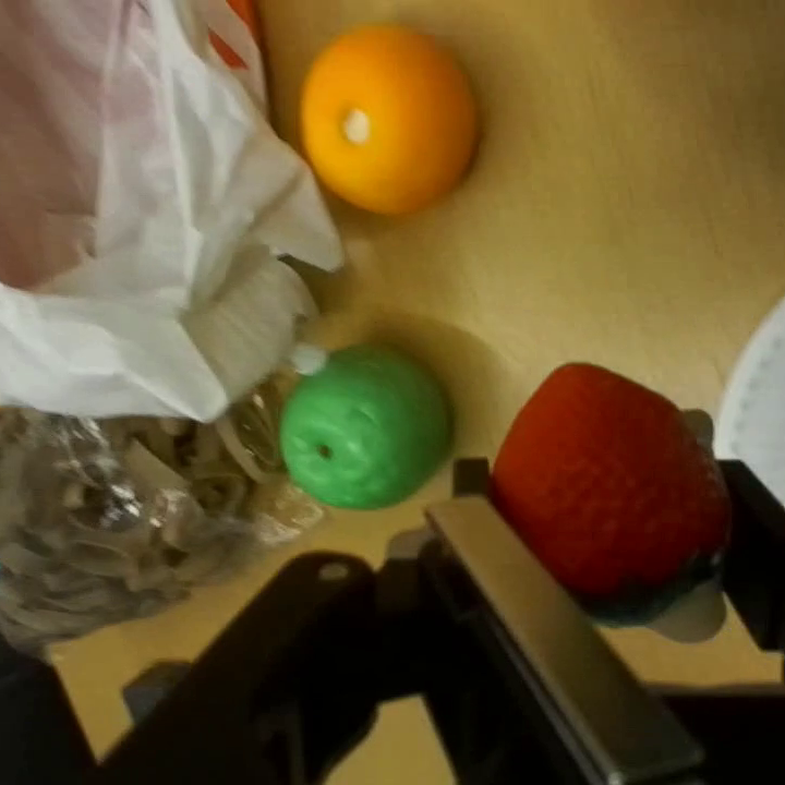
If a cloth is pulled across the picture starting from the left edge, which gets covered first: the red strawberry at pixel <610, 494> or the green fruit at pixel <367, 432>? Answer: the green fruit
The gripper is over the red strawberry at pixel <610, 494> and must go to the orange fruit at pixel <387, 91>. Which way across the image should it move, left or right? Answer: left
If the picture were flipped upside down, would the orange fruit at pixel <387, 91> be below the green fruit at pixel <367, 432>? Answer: yes
